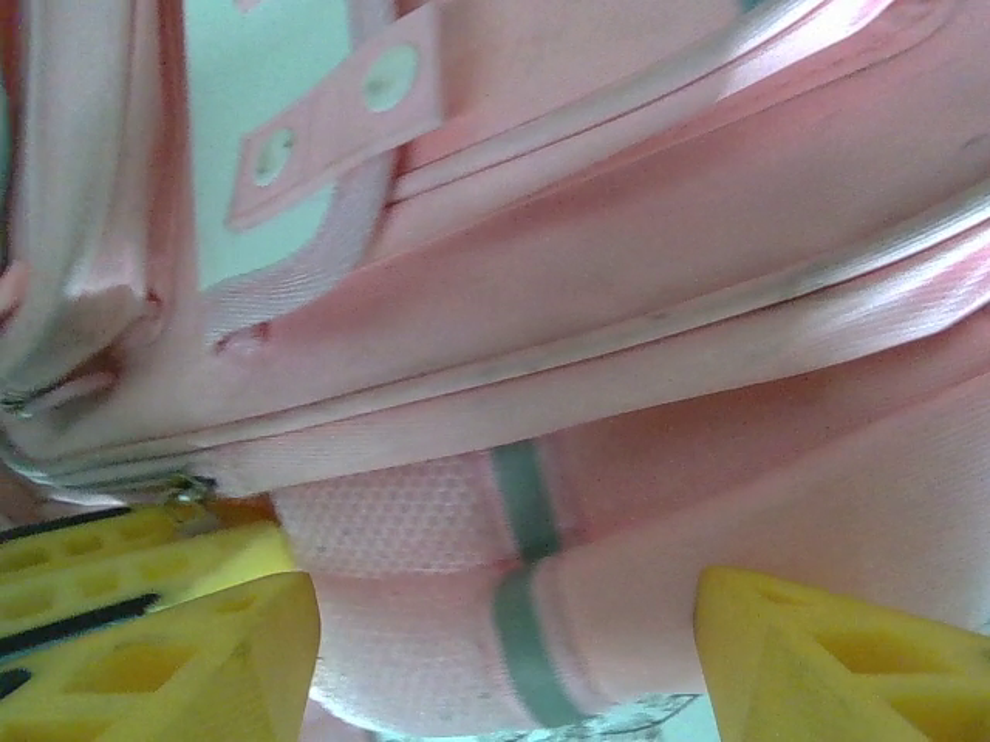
(1) Gripper needs to face the soft pink backpack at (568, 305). What's the shift across and up/down (millimeters)?
Solution: 11 mm right and 39 mm up.
(2) How far ahead along the tool axis is the soft pink backpack from the TCP (millimeters)?
Solution: Around 27 mm.
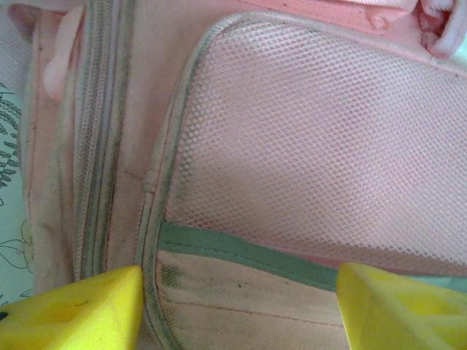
(3) Gripper needs to face the pocket at (311, 145). What's the shift across and up/down (millimeters)?
Solution: 25 mm right and 38 mm up.
(4) How far ahead along the tool axis is the pocket at (311, 145) from the TCP (millimeters)?
Solution: Around 25 mm.
